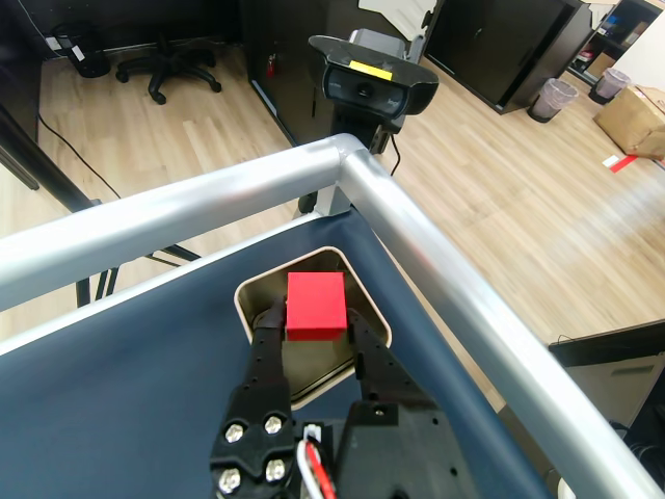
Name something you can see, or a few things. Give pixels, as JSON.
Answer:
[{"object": "smooth rounded metal rail", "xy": [436, 261]}, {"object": "container", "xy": [251, 296]}, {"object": "black webcam", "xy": [373, 84]}, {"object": "red cube", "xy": [317, 304]}]

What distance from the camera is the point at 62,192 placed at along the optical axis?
420mm

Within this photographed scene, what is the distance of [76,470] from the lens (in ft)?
0.581
